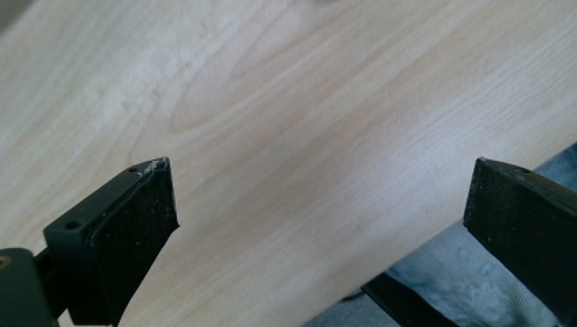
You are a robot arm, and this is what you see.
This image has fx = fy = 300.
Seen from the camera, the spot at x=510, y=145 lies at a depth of 14.1 centimetres.
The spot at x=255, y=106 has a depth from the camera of 13.9 centimetres.
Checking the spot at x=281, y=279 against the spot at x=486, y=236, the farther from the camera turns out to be the spot at x=281, y=279.
